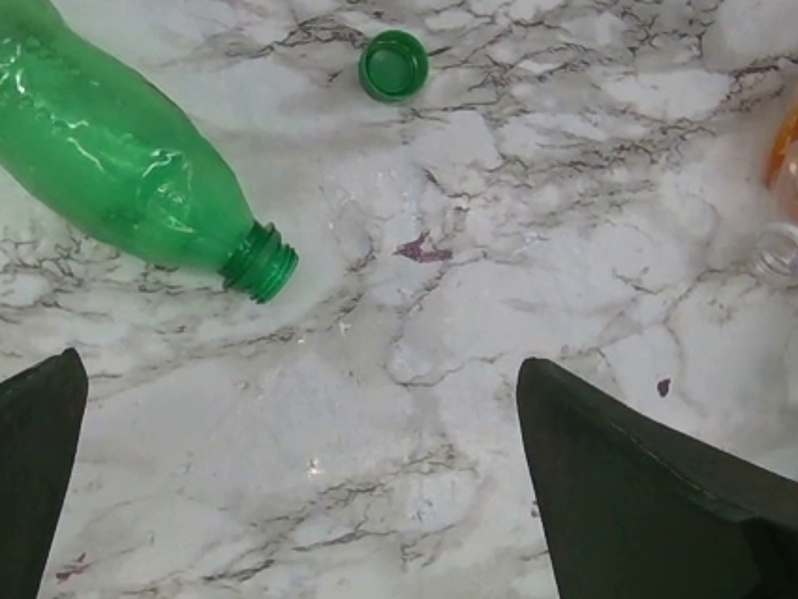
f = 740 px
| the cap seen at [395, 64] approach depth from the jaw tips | 207 mm. |
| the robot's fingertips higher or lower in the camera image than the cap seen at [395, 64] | Lower. |
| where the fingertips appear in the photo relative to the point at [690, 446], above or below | Above. |
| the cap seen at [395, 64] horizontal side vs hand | Right. |
